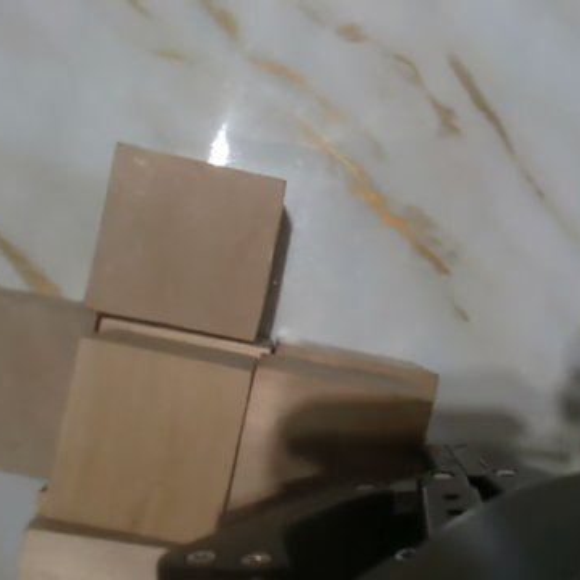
Query: The block at x=181, y=265 — depth?
(A) 361 mm
(B) 115 mm
(C) 246 mm
(D) 168 mm
Result: (C) 246 mm
Query: What width must the gripper clear to close on the block at x=181, y=265?
(A) 86 mm
(B) 125 mm
(C) 59 mm
(D) 184 mm
Result: (C) 59 mm
